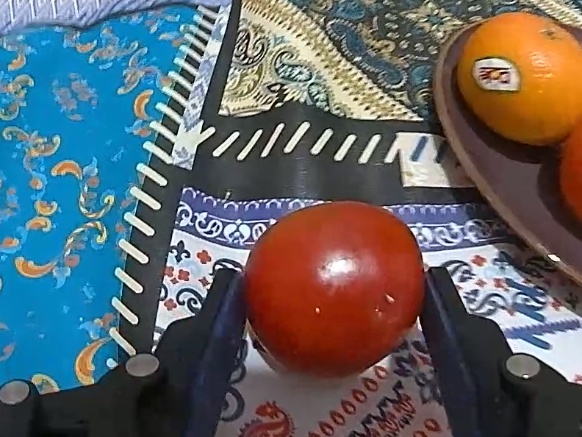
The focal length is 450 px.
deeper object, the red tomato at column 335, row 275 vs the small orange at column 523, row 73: the small orange
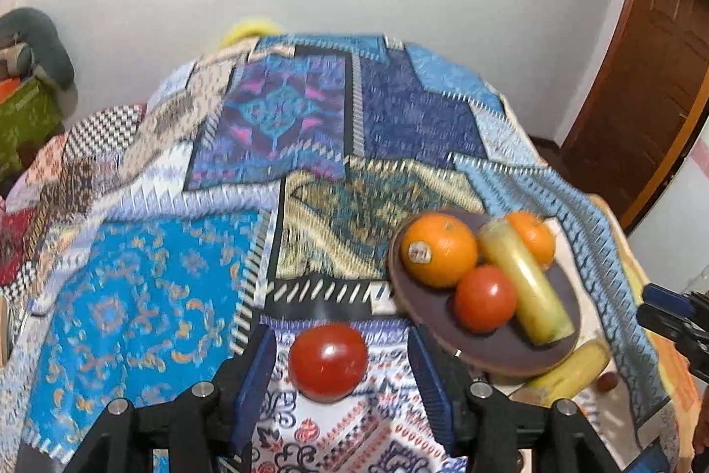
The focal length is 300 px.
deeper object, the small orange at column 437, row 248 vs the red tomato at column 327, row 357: the small orange
